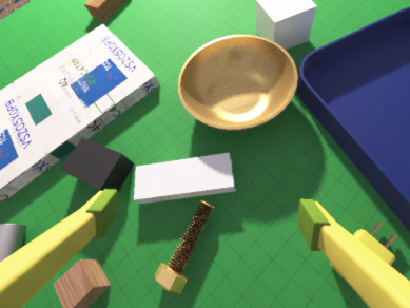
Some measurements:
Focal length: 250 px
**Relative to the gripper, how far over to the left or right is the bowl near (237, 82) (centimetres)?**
Maybe 3.5 cm to the right.

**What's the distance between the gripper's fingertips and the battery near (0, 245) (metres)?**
Estimated at 0.247 m.

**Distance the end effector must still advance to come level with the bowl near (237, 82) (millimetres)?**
207 mm from the fingertips.

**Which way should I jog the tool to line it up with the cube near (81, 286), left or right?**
Left for the cube near (81, 286).

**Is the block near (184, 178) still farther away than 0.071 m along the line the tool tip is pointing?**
Yep.

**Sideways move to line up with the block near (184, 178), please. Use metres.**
Something like 0.028 m to the left.

